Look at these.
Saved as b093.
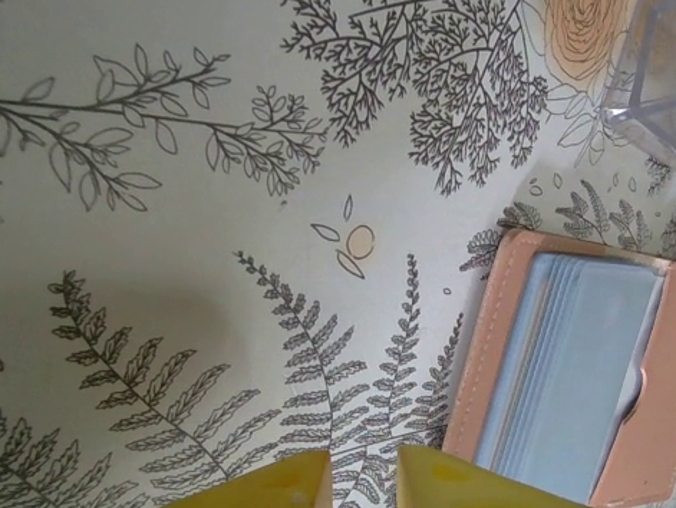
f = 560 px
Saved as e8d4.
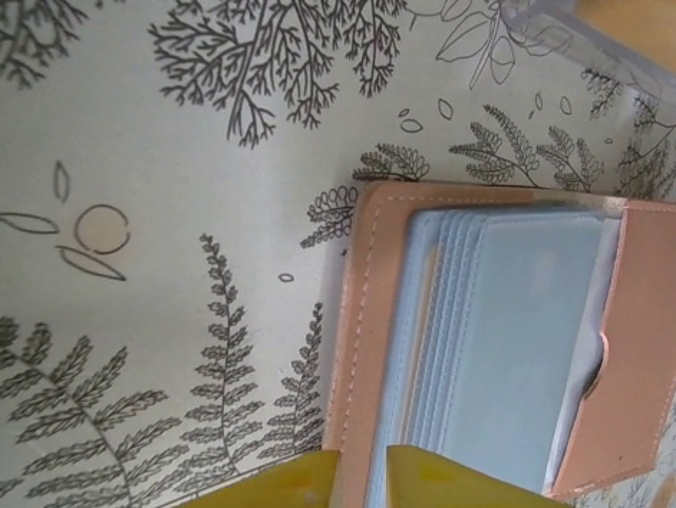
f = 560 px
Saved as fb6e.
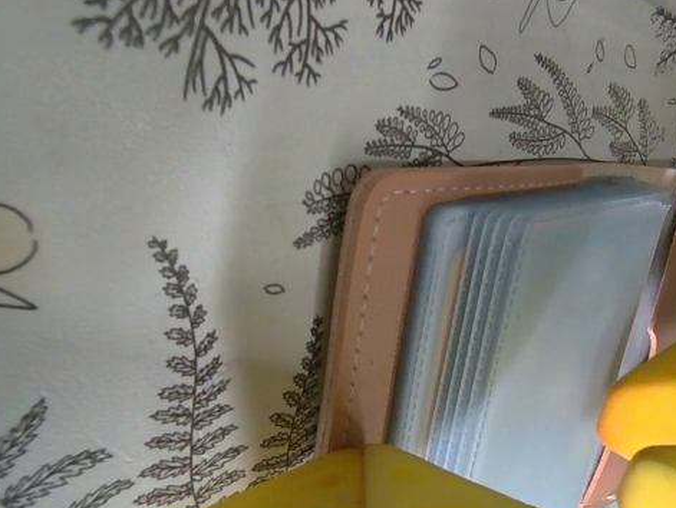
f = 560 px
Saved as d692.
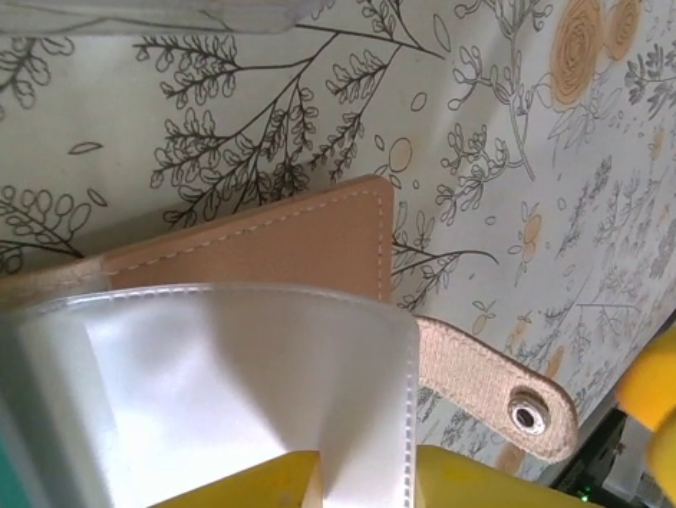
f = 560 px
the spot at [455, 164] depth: 6.3 in
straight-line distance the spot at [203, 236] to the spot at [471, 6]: 3.8 in
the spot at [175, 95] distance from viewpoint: 3.7 in
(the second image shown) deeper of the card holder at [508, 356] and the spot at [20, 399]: the card holder at [508, 356]
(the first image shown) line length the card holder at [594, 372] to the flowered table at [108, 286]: 5.8 in
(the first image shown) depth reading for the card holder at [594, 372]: 6.7 in
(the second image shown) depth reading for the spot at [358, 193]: 4.2 in
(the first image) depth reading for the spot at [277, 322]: 4.3 in
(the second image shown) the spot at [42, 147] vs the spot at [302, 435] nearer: the spot at [42, 147]
